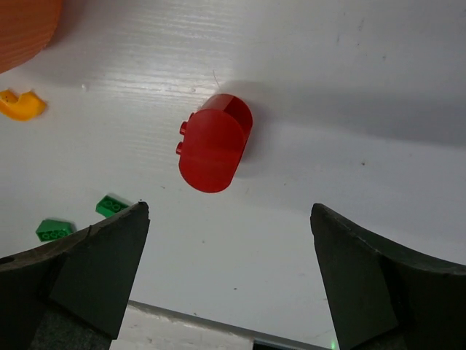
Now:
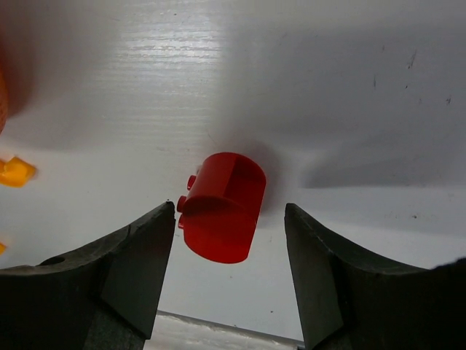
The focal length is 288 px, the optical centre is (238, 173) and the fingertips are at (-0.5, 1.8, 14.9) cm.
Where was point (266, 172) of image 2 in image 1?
[254, 116]
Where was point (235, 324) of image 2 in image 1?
[195, 312]
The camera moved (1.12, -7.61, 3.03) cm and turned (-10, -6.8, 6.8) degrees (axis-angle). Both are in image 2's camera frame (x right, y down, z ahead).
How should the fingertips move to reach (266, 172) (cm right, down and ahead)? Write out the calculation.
Same point in image 1: (254, 116)
Lens distortion: small
Without the rotation = (254, 116) rotated by (10, 6.8, -6.8) degrees = (280, 57)
Disparity in y = 57 − 172 = -115 px
Pixels from centre = 57 − 173 = -116 px
Depth = (focal length × move down − pixels from centre × move ahead) ÷ disparity = (288 × (-7.61) − (-116) × 3.03) ÷ (-115) = (-2191.68 − (-351.48)) ÷ (-115) = -1840.2 ÷ (-115) = 16.0 cm
Right of the camera = (x − centre x) × depth ÷ focal length = (266 − 238) × 16.0 ÷ 288 = 1.6 cm
Down from the camera = (y − centre y) × depth ÷ focal length = (172 − 173) × 16.0 ÷ 288 = -0.1 cm
From the fingertips = (right, down, depth) − fingertips = (1.6, -0.1, 16.0) − (-0.5, 1.8, 14.9) = (2.1, -1.9, 1.1) cm
Between the fingers? no
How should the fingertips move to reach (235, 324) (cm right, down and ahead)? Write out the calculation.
Same point in image 1: (195, 312)
Lens distortion: small
Without the rotation = (195, 312) rotated by (10, 6.8, -6.8) degrees = (244, 255)
Disparity in y = 255 − 324 = -69 px
Pixels from centre = 255 − 173 = 82 px
Depth = (focal length × move down − pixels from centre × move ahead) ÷ disparity = (288 × (-7.61) − 82 × 3.03) ÷ (-69) = (-2191.68 − 248.46) ÷ (-69) = -2440.14 ÷ (-69) = 35.4 cm
Right of the camera ≈ -0.4 cm
Down from the camera ≈ 18.8 cm
From the fingertips = (right, down, depth) − fingertips = (-0.4, 18.8, 35.4) − (-0.5, 1.8, 14.9) = (0.1, 17.0, 20.5) cm
Between the fingers? no
